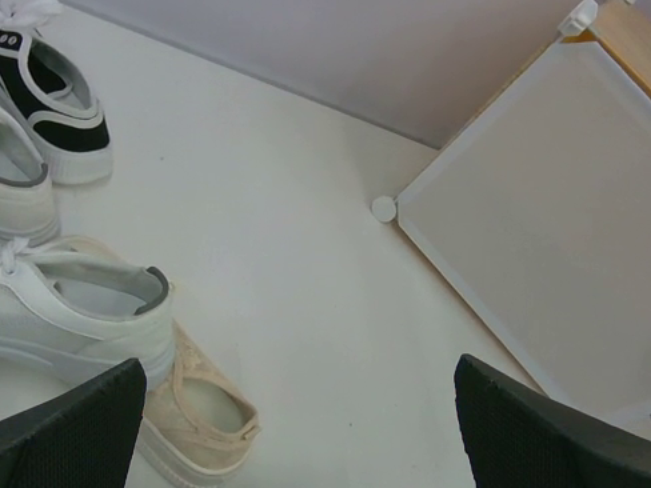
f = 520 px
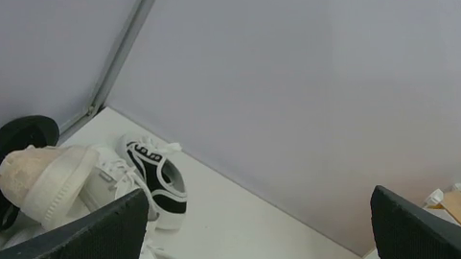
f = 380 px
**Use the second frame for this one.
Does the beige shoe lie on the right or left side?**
left

